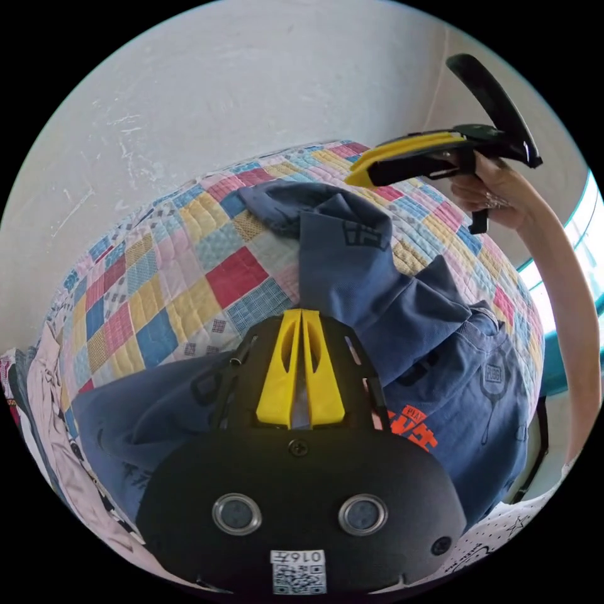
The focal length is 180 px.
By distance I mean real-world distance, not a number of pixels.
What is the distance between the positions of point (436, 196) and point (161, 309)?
1.892 feet

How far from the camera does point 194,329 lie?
0.574 ft

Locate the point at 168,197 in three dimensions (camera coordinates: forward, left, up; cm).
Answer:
(26.1, 28.8, 23.2)

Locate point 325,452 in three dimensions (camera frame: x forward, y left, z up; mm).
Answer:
(44, -6, -45)

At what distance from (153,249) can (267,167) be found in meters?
0.28

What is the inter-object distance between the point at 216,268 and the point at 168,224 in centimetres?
16.8

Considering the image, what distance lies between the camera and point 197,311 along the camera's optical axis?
0.602 feet

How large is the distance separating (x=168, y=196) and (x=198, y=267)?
0.24 metres

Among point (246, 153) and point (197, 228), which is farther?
point (246, 153)

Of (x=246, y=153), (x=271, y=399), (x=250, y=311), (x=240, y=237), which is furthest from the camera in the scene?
(x=246, y=153)

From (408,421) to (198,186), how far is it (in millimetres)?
488

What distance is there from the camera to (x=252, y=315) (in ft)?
0.60

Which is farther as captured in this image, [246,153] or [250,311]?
[246,153]

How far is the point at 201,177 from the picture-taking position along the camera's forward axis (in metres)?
0.28

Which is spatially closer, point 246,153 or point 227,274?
point 227,274

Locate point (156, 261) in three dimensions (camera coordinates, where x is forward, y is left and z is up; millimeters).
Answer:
(210, 229, 71)

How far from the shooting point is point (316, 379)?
74 mm

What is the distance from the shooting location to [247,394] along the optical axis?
0.07 meters

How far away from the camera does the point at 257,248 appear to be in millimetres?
217

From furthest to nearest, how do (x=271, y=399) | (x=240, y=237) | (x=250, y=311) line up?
(x=240, y=237) > (x=250, y=311) > (x=271, y=399)

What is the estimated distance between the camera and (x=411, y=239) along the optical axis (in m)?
0.23

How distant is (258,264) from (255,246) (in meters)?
0.03

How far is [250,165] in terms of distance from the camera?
0.30 m
